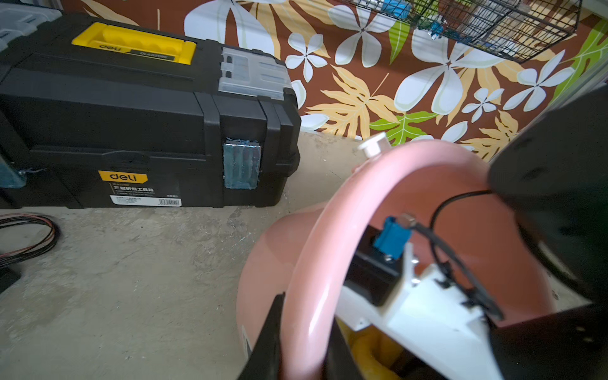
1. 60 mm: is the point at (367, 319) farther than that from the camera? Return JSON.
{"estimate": true}
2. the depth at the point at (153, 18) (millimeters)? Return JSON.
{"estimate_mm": 422}
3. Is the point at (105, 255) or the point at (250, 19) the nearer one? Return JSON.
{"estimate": "point at (105, 255)"}
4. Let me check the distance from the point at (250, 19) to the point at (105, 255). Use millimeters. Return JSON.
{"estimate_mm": 454}
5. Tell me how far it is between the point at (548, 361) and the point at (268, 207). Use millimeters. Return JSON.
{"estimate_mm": 338}
